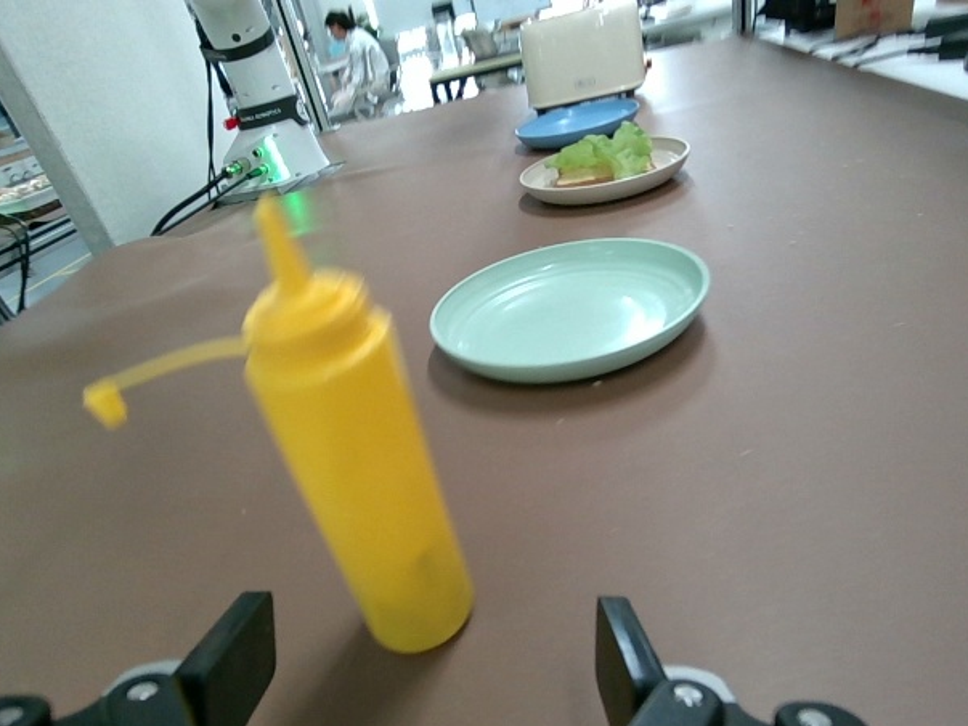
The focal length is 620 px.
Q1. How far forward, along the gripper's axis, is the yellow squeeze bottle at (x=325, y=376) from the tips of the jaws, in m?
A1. 0.013 m.

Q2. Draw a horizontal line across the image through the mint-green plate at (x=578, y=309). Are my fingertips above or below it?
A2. Below.

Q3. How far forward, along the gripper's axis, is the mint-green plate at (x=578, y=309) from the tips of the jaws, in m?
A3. 0.310 m.

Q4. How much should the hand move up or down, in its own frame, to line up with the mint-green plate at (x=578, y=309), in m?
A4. Up by 0.083 m.

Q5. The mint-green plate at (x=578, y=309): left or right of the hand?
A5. Right.

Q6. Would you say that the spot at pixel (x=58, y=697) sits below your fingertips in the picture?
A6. Yes.

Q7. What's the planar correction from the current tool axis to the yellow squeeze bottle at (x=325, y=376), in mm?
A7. Left by 32 mm, then up by 62 mm.

